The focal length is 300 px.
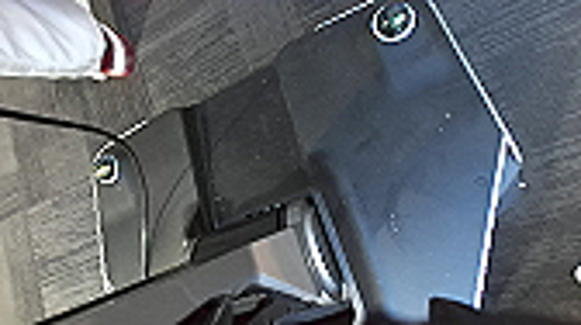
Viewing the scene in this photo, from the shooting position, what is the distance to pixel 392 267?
0.39 metres

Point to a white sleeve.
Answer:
(53, 36)
